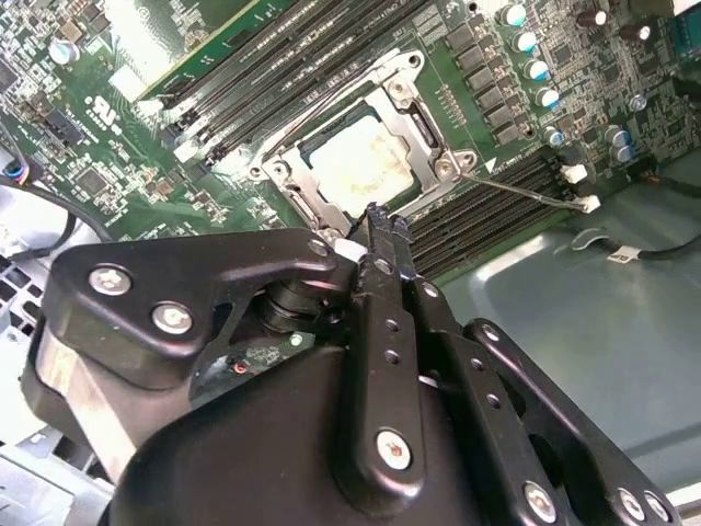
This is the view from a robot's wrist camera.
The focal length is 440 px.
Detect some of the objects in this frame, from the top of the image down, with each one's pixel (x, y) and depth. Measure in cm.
cylindrical capacitor: [589, 18], 18.3 cm
cylindrical capacitor: [635, 33], 18.5 cm
cylindrical capacitor: [525, 41], 18.7 cm
black RAM slot: [254, 49], 19.1 cm
cylindrical capacitor: [64, 53], 18.6 cm
black RAM slot: [260, 68], 19.6 cm
cylindrical capacitor: [538, 70], 19.3 cm
cylindrical capacitor: [549, 98], 19.9 cm
green motherboard: [153, 117], 20.9 cm
cylindrical capacitor: [615, 135], 21.1 cm
cylindrical capacitor: [552, 136], 20.9 cm
cylindrical capacitor: [625, 153], 21.4 cm
black cable: [691, 191], 19.6 cm
black cable: [71, 208], 22.4 cm
black RAM slot: [451, 236], 24.5 cm
black cable: [611, 246], 21.4 cm
black cable: [32, 254], 25.7 cm

